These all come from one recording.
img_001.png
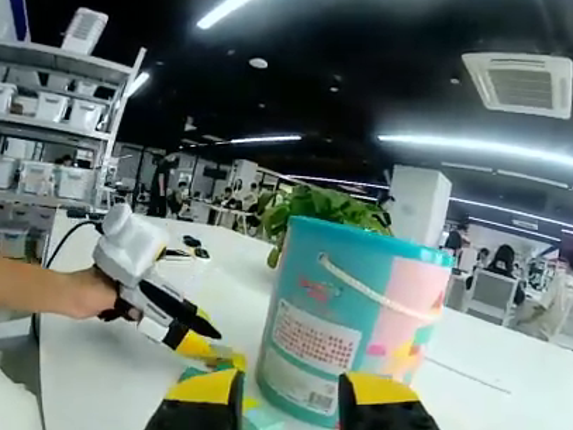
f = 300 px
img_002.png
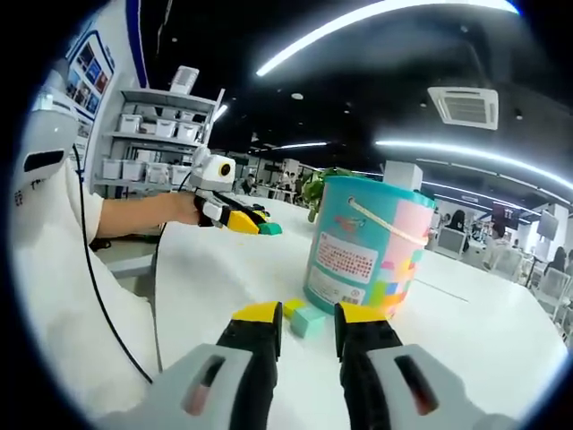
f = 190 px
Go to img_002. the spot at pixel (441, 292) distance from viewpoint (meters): 0.37
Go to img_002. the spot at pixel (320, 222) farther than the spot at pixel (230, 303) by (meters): 0.06
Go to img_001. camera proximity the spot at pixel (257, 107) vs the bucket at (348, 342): bucket at (348, 342)
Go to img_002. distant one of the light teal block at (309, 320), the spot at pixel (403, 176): spot at pixel (403, 176)
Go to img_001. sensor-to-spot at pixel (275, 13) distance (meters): 2.35
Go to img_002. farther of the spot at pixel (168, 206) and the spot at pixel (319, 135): spot at pixel (319, 135)
